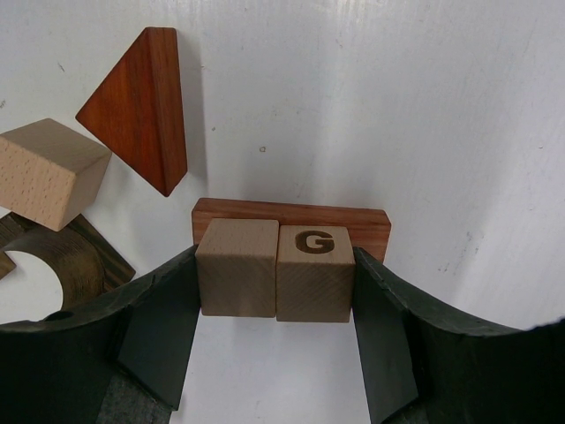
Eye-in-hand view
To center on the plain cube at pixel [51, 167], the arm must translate left.
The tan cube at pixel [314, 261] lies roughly 2.6 cm from the fingertips.
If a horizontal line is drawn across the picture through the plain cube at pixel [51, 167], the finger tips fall below it.
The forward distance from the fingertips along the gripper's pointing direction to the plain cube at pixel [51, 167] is 1.2 cm.
